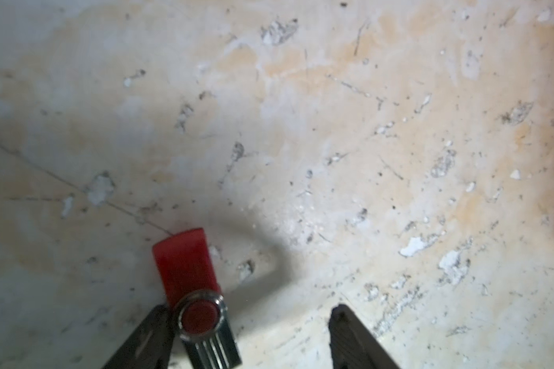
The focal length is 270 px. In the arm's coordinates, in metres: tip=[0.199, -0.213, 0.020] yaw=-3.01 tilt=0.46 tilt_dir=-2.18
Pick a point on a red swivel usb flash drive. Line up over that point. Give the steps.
Red swivel usb flash drive: pixel (192, 289)
Where the gripper would land: (249, 298)
Offset right in the picture: about -0.022 m
Offset up in the picture: about 0.012 m
Picture right, in the arm's axes = (cos(yaw), sin(yaw)) = (cos(-3.01), sin(-3.01)) = (-0.991, -0.131)
Picture up, in the arm's axes = (-sin(yaw), cos(yaw)) = (0.131, -0.991)
Move = offset right * picture right + offset up * picture up = -0.022 * (-0.991, -0.131) + 0.012 * (0.131, -0.991) = (0.023, -0.009) m
Target = tip + move = (0.199, -0.213) + (0.023, -0.009) = (0.222, -0.222) m
Distance to move = sqrt(0.023^2 + (-0.009)^2) = 0.025 m
Lined up to begin with (within 0.02 m)? 0.025 >= 0.02, so no
